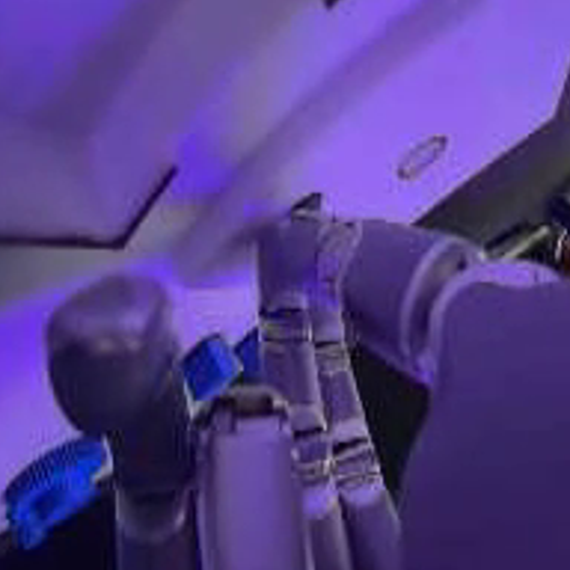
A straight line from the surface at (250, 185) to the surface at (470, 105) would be 9.1 centimetres long.
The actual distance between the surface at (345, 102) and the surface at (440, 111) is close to 5.2 centimetres.
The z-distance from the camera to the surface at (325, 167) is 12.2 centimetres.
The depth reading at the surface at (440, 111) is 13.2 centimetres.
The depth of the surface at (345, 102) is 10.0 centimetres.
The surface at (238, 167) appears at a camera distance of 10.4 centimetres.
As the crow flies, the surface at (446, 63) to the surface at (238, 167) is 6.5 centimetres.
